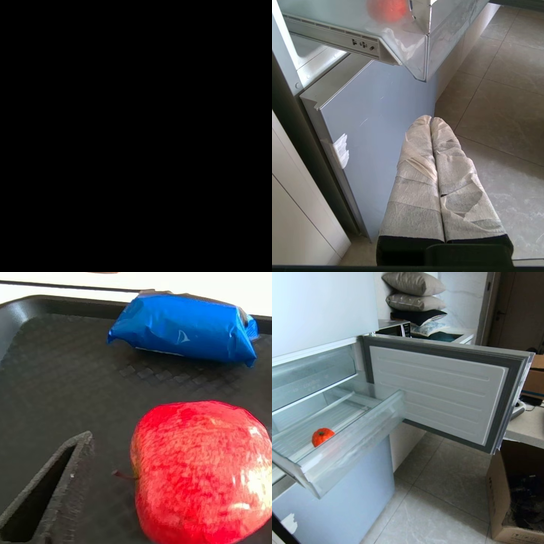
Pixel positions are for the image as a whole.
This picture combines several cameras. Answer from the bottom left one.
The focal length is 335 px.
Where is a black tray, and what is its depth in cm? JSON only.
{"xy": [1, 393], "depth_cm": 27.6}
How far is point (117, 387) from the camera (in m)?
0.28
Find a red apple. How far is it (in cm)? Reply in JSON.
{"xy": [205, 474], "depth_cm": 15.5}
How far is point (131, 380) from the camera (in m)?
0.29
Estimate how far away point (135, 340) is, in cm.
27.8
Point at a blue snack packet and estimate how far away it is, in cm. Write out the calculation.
Location: (182, 329)
Edge pixels: (180, 356), (191, 297)
Apparent span = sqrt((191 - 180)^2 + (356 - 297)^2) = 60 px
Physical span ≈ 4.9 cm
Depth = focal length * physical span / apparent span = 335 * 4.9 / 60 = 27.4 cm
